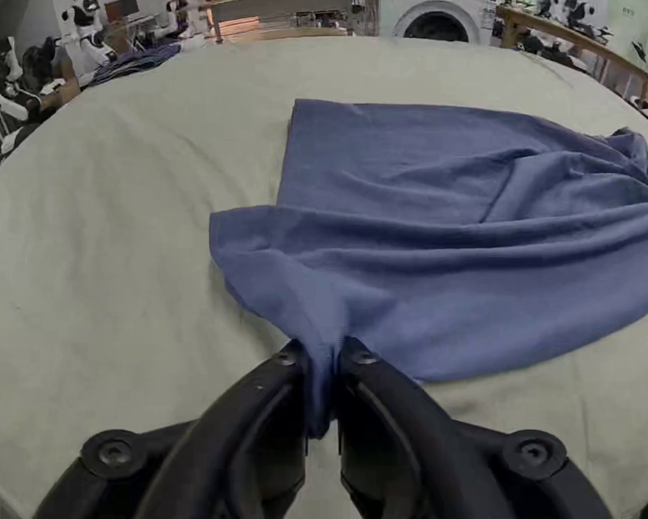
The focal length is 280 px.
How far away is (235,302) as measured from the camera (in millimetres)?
181

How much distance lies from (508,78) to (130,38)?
4.547 m

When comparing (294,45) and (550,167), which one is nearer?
(550,167)

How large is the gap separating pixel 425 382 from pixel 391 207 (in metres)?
0.132

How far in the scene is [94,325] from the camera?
165mm

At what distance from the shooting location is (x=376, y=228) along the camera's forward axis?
0.199 metres

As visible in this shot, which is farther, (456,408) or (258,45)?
(258,45)

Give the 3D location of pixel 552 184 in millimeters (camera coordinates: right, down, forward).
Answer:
(235, -66, 216)

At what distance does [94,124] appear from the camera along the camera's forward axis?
369 mm

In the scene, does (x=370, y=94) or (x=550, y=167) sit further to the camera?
(x=370, y=94)

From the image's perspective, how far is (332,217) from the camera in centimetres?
20.0

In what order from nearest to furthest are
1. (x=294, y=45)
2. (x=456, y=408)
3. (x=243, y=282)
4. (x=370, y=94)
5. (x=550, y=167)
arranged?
(x=456, y=408), (x=243, y=282), (x=550, y=167), (x=370, y=94), (x=294, y=45)

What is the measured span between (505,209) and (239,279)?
21.5 cm

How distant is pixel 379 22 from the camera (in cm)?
92.6

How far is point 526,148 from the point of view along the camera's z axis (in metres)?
0.236

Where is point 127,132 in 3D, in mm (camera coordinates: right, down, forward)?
(-303, -184, 329)

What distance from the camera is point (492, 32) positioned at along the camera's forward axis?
888mm

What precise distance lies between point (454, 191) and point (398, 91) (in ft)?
0.854

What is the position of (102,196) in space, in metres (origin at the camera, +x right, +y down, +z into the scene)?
(-0.249, -0.061, 0.244)

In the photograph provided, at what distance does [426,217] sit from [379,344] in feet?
0.355

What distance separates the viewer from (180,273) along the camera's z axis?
0.632ft

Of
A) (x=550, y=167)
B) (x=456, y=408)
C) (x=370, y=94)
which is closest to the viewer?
(x=456, y=408)

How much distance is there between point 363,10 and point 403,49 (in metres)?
0.764
